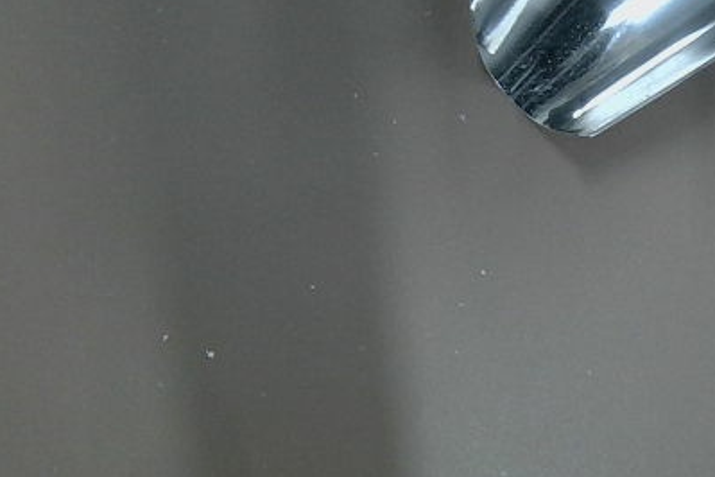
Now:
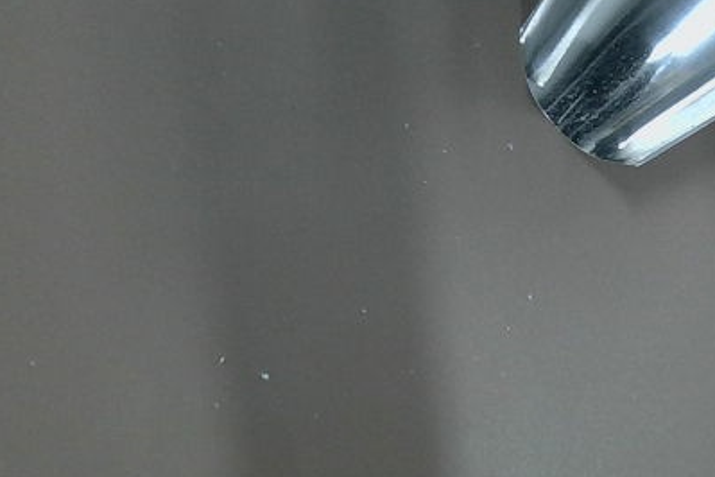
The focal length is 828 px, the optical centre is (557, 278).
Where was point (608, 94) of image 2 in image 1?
[562, 63]
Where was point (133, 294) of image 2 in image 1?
[71, 270]
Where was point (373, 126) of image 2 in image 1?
[321, 96]
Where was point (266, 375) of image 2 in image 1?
[211, 353]
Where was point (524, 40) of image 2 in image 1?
[474, 7]
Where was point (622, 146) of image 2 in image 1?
[576, 116]
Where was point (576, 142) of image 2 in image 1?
[529, 113]
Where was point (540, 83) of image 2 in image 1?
[491, 50]
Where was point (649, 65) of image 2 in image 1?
[604, 34]
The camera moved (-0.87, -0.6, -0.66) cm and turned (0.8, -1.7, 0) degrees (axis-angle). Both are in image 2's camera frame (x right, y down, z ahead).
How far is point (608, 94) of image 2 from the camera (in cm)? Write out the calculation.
Match in image 1: (562, 63)
Lens distortion: small
With the camera's turn undone = (562, 63) rotated by (-0.8, 1.7, 0) degrees = (587, 75)
Disparity in x = 587 - 608 = -21 px
Pixels from centre = 587 - 557 = 30 px
Depth = (focal length * move right - pixels from centre * move ahead) / disparity = (828 * (-0.87) - 30 * (-0.66)) / (-21) = (-720.36 - (-19.8)) / (-21) = -700.56 / (-21) = 33.4 cm
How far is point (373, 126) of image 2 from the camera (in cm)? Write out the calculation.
Match in image 1: (321, 96)
Lens distortion: small
With the camera's turn undone = (321, 96) rotated by (-0.8, 1.7, 0) degrees = (348, 109)
Disparity in x = 348 - 373 = -25 px
Pixels from centre = 348 - 557 = -209 px
Depth = (focal length * move right - pixels from centre * move ahead) / disparity = (828 * (-0.87) - (-209) * (-0.66)) / (-25) = (-720.36 - 137.94) / (-25) = -858.3 / (-25) = 34.3 cm
